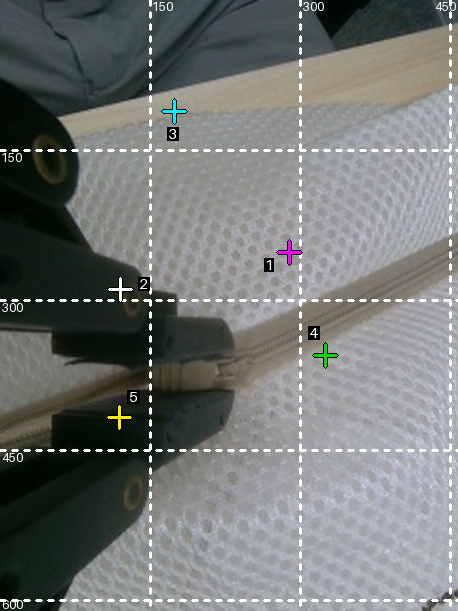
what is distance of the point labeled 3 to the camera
16.2 centimetres.

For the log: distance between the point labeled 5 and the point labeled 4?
5.9 centimetres.

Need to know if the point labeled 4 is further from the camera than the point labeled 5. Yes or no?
Yes.

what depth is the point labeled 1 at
10.6 centimetres.

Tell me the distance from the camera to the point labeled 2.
6.6 centimetres.

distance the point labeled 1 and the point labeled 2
5.3 centimetres.

